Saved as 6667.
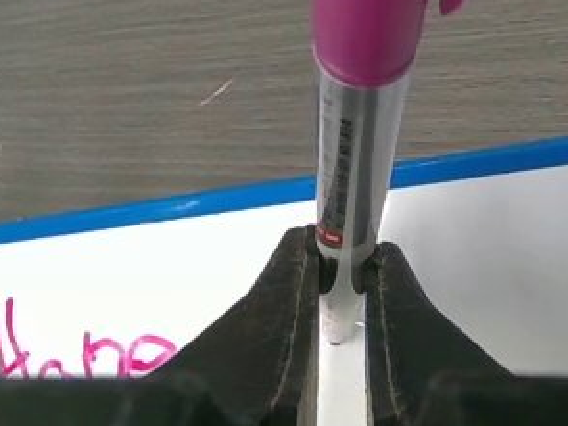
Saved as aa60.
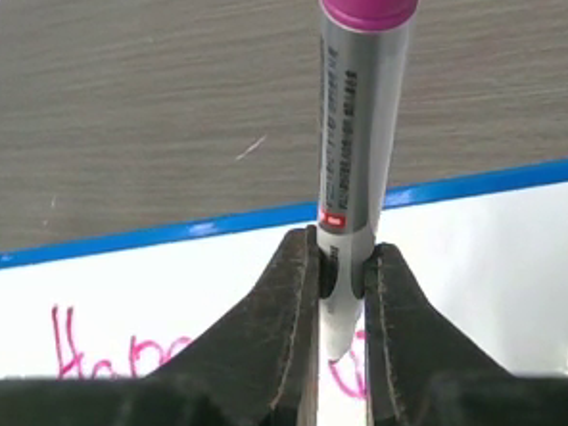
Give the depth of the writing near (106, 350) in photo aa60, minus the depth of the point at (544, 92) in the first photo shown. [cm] -5.3 centimeters
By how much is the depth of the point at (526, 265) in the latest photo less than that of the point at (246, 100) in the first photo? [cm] 21.8 centimeters
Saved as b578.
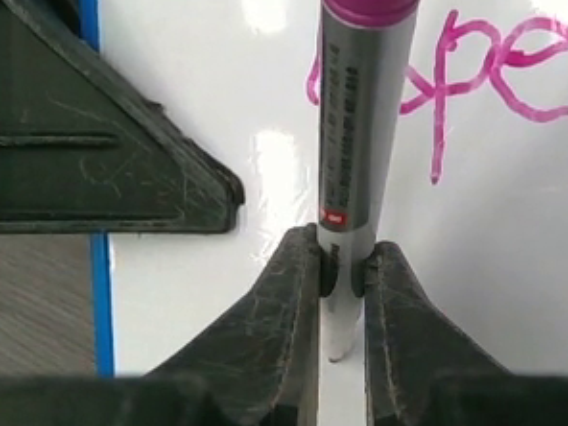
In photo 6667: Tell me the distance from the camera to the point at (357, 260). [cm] Approx. 12.9 centimeters
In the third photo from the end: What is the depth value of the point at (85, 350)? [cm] Approx. 22.0 centimeters
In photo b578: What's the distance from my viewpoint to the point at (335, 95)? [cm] Approx. 9.2 centimeters
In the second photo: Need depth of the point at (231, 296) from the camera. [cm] Approx. 24.1 centimeters
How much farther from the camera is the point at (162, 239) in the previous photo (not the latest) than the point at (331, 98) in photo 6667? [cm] 16.5 centimeters
